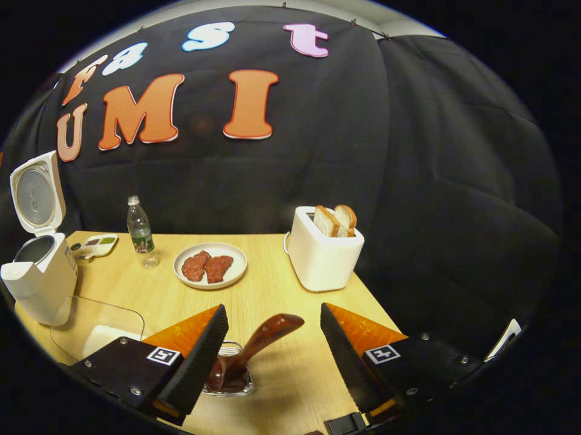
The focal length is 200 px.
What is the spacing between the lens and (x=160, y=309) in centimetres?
30.9

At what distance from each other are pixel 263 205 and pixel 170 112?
1.703 ft

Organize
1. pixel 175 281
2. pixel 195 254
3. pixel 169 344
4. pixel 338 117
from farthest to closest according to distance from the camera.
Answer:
pixel 338 117
pixel 195 254
pixel 175 281
pixel 169 344

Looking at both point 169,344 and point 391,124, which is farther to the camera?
point 391,124

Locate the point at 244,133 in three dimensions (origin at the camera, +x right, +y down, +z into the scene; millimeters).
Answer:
(-146, -314, 571)

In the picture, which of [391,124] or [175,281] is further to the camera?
[391,124]

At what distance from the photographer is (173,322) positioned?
0.942 feet

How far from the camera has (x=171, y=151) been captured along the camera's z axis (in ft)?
1.747

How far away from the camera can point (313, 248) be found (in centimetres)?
40.0

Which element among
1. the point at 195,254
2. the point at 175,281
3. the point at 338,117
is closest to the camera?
the point at 175,281

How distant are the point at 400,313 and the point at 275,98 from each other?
39.71 inches

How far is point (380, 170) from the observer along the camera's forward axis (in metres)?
0.734

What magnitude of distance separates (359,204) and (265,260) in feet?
1.563

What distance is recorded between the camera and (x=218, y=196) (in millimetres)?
643

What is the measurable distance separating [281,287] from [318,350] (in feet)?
0.685

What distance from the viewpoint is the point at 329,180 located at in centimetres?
71.0

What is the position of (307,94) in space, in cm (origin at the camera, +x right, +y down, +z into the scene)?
(7.2, -48.5, 54.6)

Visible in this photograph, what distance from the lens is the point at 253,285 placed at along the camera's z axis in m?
0.447

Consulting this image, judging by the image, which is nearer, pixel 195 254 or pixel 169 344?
pixel 169 344

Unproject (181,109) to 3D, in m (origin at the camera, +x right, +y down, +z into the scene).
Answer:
(-0.352, -0.416, 0.475)

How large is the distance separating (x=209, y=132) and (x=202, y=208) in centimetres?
30.5

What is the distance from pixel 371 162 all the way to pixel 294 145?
324mm

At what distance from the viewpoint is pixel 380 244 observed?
74.7 centimetres
